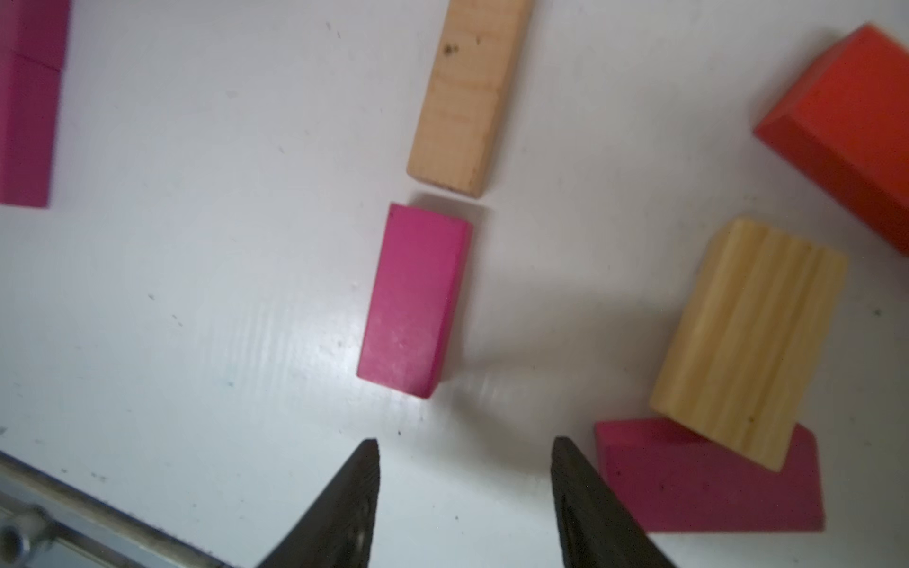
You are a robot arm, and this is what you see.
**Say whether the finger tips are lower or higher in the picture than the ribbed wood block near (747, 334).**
lower

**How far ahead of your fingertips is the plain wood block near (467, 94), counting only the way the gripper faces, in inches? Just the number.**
2.4

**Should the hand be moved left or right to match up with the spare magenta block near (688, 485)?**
right

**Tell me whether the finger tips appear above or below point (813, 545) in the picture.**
above

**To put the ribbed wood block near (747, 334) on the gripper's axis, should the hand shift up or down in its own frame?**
up

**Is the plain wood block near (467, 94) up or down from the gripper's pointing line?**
up

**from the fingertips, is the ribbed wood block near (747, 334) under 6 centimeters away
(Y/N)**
N

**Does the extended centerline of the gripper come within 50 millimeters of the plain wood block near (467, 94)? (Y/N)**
N

